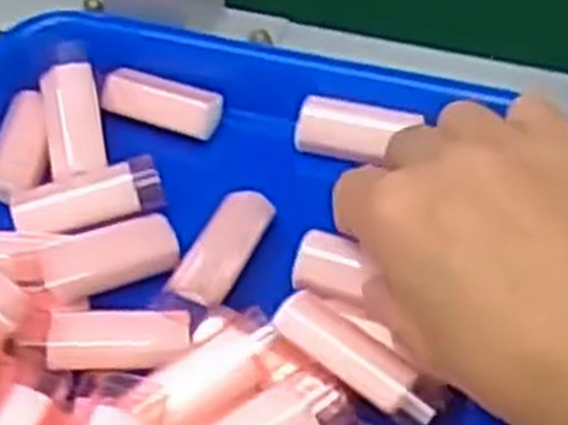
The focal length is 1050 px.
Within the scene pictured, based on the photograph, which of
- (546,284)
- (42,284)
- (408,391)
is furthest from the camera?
(42,284)

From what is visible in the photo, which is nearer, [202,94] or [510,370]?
[510,370]

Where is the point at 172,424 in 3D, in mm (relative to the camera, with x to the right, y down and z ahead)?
(-35, 67, 332)

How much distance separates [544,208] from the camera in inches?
11.24

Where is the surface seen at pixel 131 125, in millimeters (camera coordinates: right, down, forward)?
(-64, -37, 441)

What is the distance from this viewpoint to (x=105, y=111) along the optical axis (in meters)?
0.439

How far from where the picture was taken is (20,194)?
420 millimetres

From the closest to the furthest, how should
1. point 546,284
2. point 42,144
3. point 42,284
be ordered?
point 546,284, point 42,284, point 42,144

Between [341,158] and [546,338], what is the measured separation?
18.1cm

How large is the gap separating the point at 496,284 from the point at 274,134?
18.5cm

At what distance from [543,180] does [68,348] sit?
170mm

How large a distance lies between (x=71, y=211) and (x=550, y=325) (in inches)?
8.49

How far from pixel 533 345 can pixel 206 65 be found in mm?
225

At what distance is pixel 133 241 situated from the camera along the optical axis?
1.304ft

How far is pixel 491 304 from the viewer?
0.274m

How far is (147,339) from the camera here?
36.8cm

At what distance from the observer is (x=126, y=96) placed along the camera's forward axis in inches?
17.58

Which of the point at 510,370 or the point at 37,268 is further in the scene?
the point at 37,268

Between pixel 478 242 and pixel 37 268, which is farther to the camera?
pixel 37 268

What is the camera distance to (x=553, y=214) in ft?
0.933

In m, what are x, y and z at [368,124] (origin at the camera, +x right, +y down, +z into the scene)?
(0.034, -0.036, 0.423)

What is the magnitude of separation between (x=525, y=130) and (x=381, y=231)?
0.061m

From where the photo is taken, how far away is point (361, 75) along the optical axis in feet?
1.393
